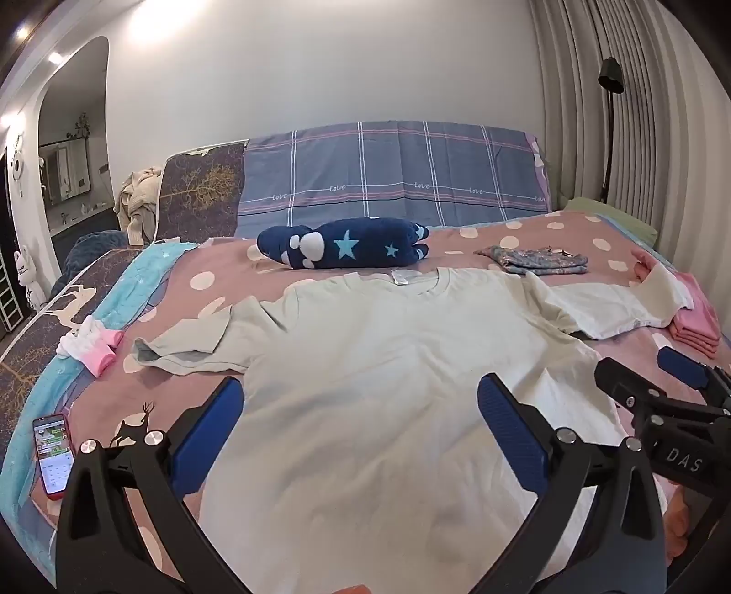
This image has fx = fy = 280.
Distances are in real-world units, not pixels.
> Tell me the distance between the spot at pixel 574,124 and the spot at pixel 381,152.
112 cm
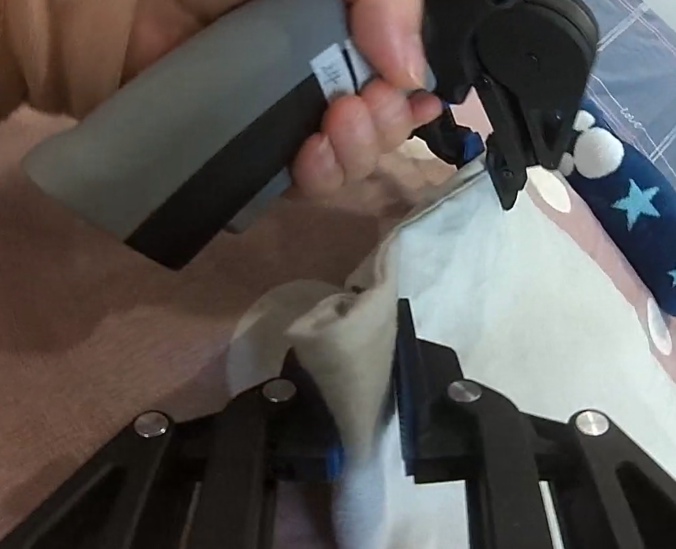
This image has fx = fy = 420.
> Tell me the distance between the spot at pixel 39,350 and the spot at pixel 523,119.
17 cm
